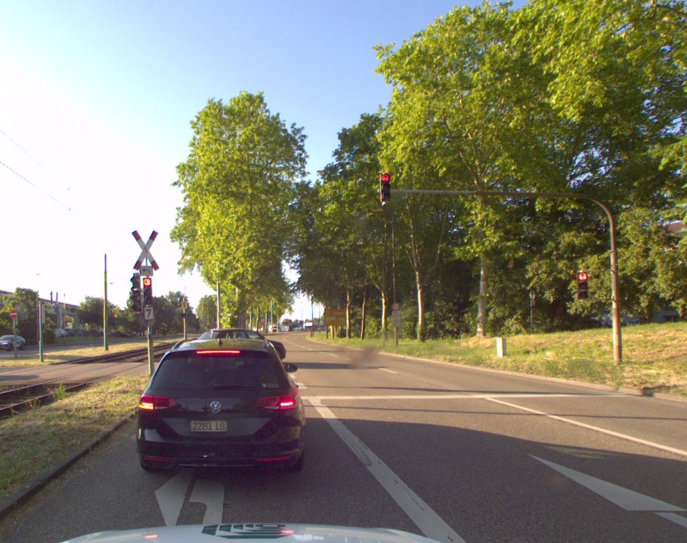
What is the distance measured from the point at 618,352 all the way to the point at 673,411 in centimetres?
695

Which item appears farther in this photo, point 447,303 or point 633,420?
point 447,303

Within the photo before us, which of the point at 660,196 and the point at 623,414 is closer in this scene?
the point at 623,414

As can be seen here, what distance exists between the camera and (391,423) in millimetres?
8498

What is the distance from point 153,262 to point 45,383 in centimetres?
502

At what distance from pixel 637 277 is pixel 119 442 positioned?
27.3 meters

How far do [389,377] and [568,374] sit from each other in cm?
494

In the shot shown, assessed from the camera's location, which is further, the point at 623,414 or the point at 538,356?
the point at 538,356

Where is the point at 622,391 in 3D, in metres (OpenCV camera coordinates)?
(6.43, 2.91, 13.67)

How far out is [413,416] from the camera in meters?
9.20

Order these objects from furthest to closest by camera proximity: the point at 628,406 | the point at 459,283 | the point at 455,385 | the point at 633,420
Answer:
the point at 459,283 > the point at 455,385 > the point at 628,406 > the point at 633,420

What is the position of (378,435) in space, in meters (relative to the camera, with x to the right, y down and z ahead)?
(0.45, 2.36, 7.51)

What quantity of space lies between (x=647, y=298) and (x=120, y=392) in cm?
2635

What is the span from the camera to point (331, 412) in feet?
30.4

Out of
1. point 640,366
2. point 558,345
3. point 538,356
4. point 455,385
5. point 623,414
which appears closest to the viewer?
point 623,414

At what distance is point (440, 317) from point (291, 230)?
949 inches

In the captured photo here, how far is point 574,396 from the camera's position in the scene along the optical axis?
12.4 metres

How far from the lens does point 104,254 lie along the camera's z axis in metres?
40.2

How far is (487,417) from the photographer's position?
939 centimetres

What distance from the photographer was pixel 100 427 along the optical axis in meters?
6.86

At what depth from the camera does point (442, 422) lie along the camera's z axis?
8.67 metres

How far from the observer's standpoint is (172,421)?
4478 mm

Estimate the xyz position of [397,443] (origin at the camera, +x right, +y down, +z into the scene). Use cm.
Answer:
(66, 229, 698)
